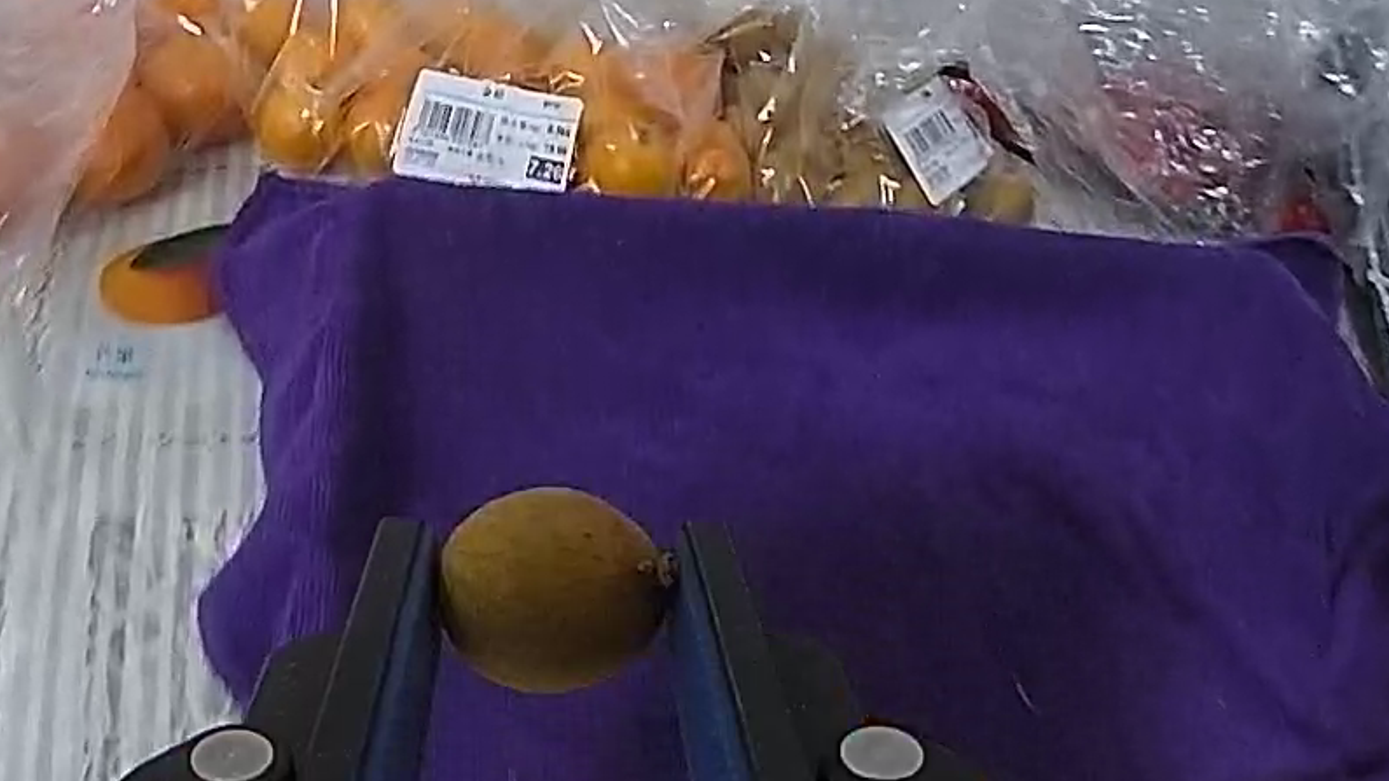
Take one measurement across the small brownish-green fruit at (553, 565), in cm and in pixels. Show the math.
True size: about 2.3 cm
Edges: (550, 487), (558, 692)
Apparent size = sqrt((558 - 550)^2 + (692 - 487)^2) = 205 px
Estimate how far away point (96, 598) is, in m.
0.24
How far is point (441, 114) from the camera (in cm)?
34.5
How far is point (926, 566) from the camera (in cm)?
26.5
